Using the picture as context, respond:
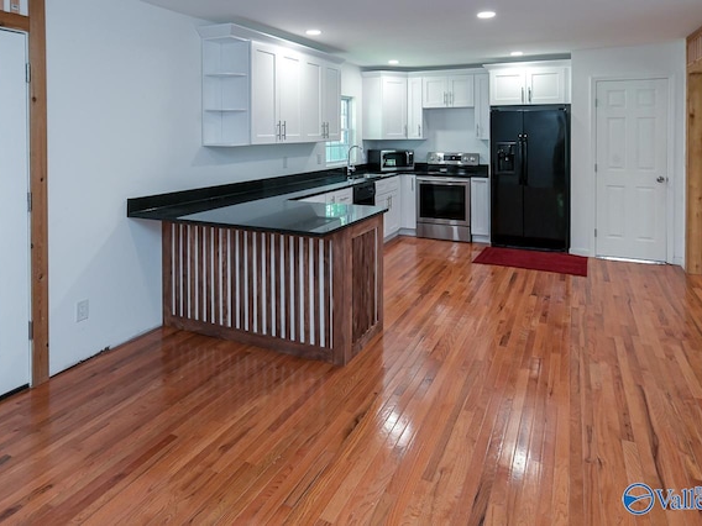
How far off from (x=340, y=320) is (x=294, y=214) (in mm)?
803

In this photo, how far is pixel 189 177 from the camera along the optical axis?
4629 millimetres

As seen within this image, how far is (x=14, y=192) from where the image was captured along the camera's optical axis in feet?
10.4

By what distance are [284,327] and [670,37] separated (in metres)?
4.92

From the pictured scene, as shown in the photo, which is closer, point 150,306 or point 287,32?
point 150,306

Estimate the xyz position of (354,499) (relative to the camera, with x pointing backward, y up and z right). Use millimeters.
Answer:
(-2299, -926, 12)

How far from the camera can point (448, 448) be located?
2677mm

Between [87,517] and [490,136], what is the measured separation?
6313mm

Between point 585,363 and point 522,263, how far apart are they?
2.96 metres

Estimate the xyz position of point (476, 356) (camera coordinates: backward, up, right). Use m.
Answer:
(-3.85, -0.61, 0.82)

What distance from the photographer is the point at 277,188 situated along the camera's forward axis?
5.86 meters

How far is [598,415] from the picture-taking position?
2.99 meters

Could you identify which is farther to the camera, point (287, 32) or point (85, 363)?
point (287, 32)

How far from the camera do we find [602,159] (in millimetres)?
6761

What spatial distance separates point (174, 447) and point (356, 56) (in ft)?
17.7

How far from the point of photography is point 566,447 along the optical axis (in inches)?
105

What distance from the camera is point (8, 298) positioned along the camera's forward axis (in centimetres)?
320

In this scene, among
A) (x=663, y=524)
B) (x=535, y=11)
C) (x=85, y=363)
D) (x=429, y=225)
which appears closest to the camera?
(x=663, y=524)

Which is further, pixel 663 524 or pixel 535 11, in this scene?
pixel 535 11

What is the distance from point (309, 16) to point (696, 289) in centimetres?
421

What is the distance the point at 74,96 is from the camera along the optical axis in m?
3.54

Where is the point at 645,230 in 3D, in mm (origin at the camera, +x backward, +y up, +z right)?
(-6650, 370, 3326)

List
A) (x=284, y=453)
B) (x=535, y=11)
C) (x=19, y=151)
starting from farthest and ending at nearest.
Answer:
(x=535, y=11) → (x=19, y=151) → (x=284, y=453)
